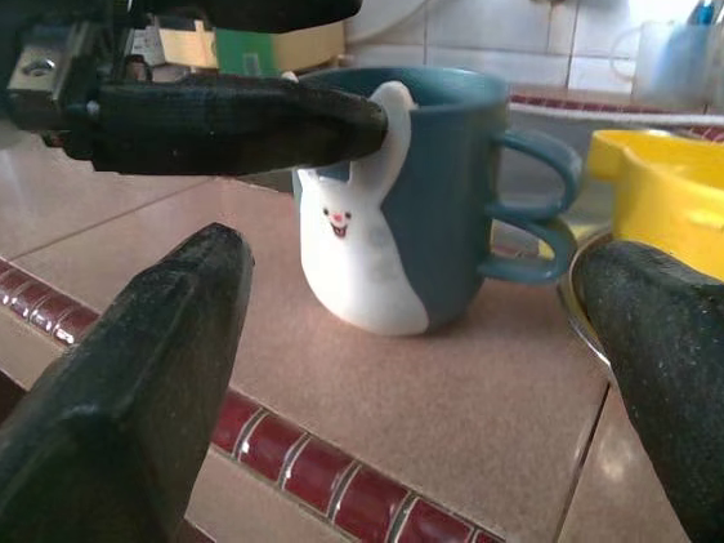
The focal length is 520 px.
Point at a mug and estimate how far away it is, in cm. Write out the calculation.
Pixel: (397, 221)
Opposite edges: (298, 201), (572, 201)
Size in pixels = 572 - 298 = 274 px
Physical size: about 9.3 cm
Distance = focal length * physical size / size in pixels = 520 * 9.3 / 274 = 17.6 cm
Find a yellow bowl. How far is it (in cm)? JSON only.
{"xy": [711, 204], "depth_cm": 14.4}
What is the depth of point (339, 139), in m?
0.139
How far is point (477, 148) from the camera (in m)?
0.166
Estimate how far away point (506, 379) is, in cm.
18.8
